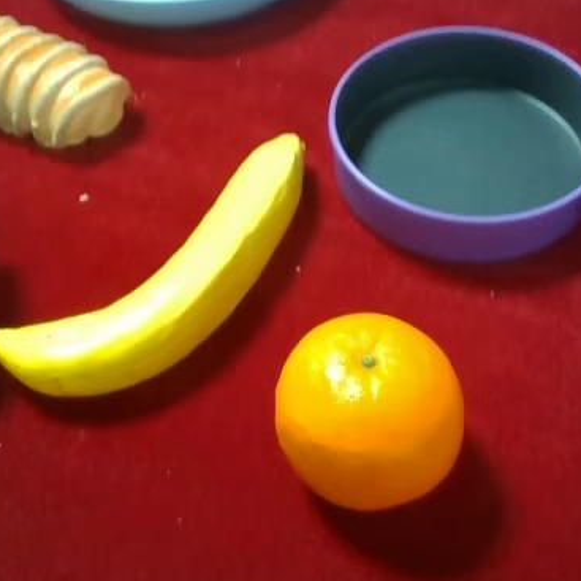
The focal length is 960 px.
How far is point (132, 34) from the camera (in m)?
0.603
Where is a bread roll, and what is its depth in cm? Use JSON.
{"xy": [10, 73], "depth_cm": 52.7}
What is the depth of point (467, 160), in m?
0.522
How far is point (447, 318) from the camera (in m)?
0.462
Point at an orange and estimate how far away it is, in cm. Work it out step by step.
Position in the image: (369, 393)
Edges: (369, 314), (369, 508)
Size in the image = 508 - 314 = 194 px
Real size: about 7.5 cm
Distance = focal length * real size / size in the image = 960 * 7.5 / 194 = 37.1 cm
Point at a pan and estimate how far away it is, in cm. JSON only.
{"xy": [470, 132], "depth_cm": 53.6}
